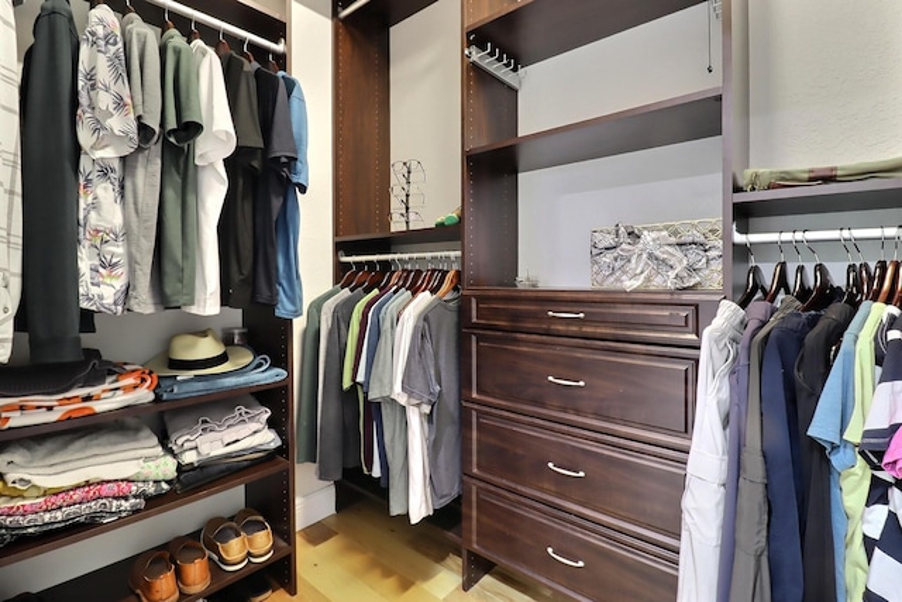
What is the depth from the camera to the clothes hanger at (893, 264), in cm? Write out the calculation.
Edges: (901, 226), (881, 302)
True size parallel to the image plane ≈ 17.3 cm
Size in the image = √((901 - 881)² + (302 - 226)²) = 79 px
Focal length ≈ 450 px
Distance from the camera = focal length × true size / size in the image = 450 × 17.3 / 79 = 98.5 cm
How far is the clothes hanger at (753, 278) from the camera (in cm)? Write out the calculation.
Edges: (748, 238), (738, 306)
True size parallel to the image plane ≈ 18.7 cm
Size in the image = √((748 - 738)² + (306 - 238)²) = 69 px
Distance from the camera = focal length × true size / size in the image = 450 × 18.7 / 69 = 122.0 cm
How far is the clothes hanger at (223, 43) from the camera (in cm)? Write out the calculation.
Edges: (219, 30), (228, 53)
True size parallel to the image plane ≈ 7.9 cm
Size in the image = √((228 - 219)² + (53 - 30)²) = 25 px
Distance from the camera = focal length × true size / size in the image = 450 × 7.9 / 25 = 142.2 cm
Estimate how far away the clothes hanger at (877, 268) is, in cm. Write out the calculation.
Edges: (884, 227), (872, 300)
True size parallel to the image plane ≈ 16.9 cm
Size in the image = √((884 - 872)² + (300 - 227)²) = 74 px
Distance from the camera = focal length × true size / size in the image = 450 × 16.9 / 74 = 102.8 cm
